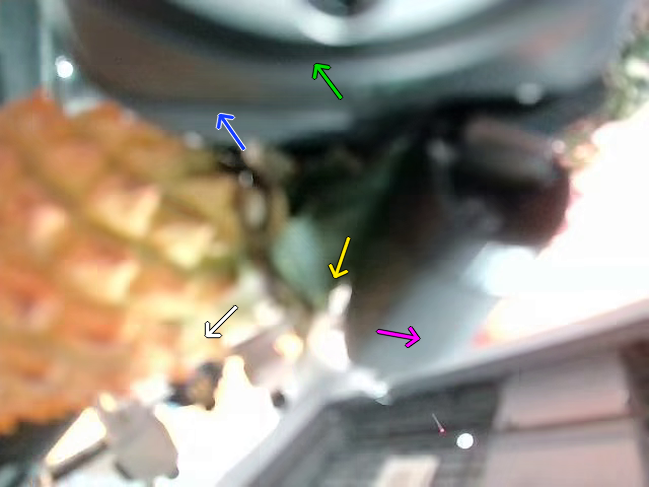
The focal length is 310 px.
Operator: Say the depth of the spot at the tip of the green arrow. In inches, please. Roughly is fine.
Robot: 2
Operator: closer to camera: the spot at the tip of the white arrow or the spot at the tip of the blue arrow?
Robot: spot at the tip of the blue arrow
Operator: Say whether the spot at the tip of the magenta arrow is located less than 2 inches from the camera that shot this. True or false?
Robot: False.
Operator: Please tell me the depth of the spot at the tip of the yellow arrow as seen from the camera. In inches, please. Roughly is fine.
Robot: 3
